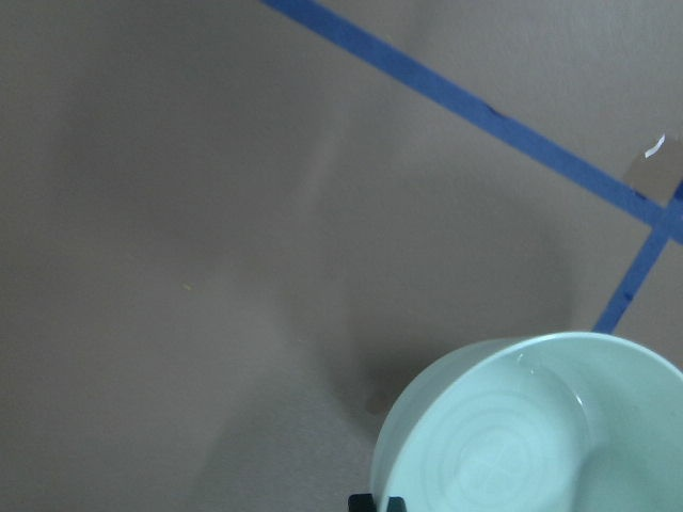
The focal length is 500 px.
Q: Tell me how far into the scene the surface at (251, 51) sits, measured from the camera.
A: 18.3 cm
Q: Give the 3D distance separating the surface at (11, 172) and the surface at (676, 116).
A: 26.3 cm
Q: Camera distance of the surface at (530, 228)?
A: 20.7 cm
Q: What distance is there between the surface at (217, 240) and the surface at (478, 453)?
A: 13.8 cm
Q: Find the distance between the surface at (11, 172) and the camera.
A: 18.2 cm
